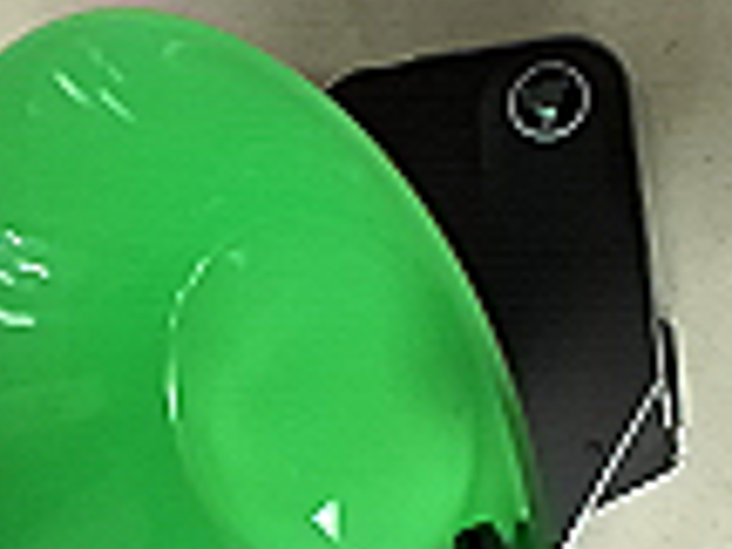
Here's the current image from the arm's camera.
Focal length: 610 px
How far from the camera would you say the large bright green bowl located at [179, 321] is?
0.188 m.
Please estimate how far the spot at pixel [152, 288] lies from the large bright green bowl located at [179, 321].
0.013 m.
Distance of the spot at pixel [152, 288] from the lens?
0.188 m.
